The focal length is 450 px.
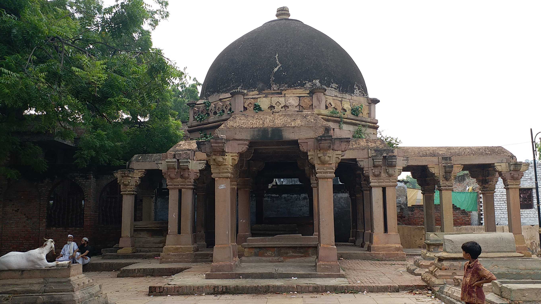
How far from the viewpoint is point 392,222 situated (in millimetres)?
13528

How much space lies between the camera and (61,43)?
1054 cm

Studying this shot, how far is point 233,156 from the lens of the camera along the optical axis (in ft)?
31.7

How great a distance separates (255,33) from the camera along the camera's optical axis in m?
16.3

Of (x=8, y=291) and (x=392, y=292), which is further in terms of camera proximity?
(x=392, y=292)

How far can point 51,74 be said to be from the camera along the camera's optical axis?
9.79 m

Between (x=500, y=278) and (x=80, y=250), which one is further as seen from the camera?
(x=80, y=250)

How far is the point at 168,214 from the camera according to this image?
16467mm

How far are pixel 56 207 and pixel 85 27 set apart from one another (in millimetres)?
7727

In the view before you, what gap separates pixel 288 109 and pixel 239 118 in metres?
3.92

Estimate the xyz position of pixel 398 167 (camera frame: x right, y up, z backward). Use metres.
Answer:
(3.93, -0.47, -13.81)

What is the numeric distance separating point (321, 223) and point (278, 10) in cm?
1072

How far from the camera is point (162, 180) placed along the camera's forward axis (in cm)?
2030

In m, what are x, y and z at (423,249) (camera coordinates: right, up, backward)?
(4.15, -2.64, -12.16)

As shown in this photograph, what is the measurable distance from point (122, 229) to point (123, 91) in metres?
5.69

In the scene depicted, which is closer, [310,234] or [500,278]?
[500,278]

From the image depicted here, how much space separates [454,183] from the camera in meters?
29.6

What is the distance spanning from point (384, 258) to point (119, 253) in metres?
8.36

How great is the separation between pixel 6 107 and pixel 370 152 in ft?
41.0

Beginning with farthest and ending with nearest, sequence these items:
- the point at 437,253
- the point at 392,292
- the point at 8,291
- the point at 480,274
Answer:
the point at 437,253 → the point at 392,292 → the point at 8,291 → the point at 480,274

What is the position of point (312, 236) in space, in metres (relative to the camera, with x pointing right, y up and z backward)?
(1.13, -2.25, -11.92)

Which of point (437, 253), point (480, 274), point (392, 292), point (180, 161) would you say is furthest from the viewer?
point (180, 161)

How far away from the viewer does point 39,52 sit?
10.3 metres
